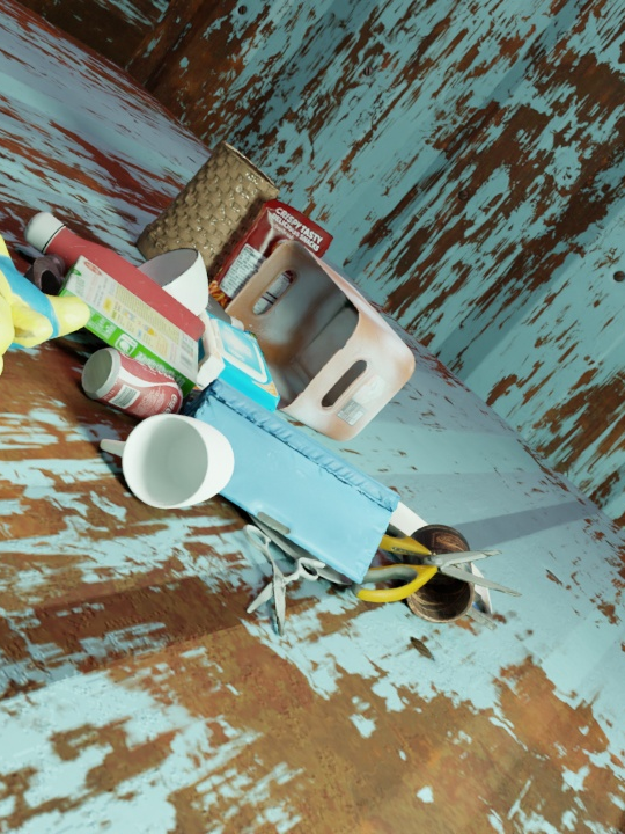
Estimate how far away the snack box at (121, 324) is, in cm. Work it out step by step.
Edge pixels: (65, 275), (196, 373)
True size ≈ 17.6 cm
Size in pixels = √((196 - 65)² + (373 - 275)²) = 164 px
Focal length ≈ 1060 px
Depth = focal length × true size / size in pixels = 1060 × 17.6 / 164 = 113.8 cm
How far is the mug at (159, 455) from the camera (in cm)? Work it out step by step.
Edge pixels: (101, 449), (232, 449)
True size ≈ 11.7 cm
Size in pixels = 232 - 101 = 131 px
Depth = focal length × true size / size in pixels = 1060 × 11.7 / 131 = 94.7 cm
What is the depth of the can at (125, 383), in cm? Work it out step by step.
Edge pixels: (84, 366), (181, 405)
True size ≈ 10.4 cm
Size in pixels = √((181 - 84)² + (405 - 366)²) = 105 px
Depth = focal length × true size / size in pixels = 1060 × 10.4 / 105 = 105.0 cm
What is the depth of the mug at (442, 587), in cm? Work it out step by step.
Edge pixels: (439, 524), (439, 623)
True size ≈ 11.2 cm
Size in pixels = 623 - 524 = 99 px
Depth = focal length × true size / size in pixels = 1060 × 11.2 / 99 = 119.9 cm
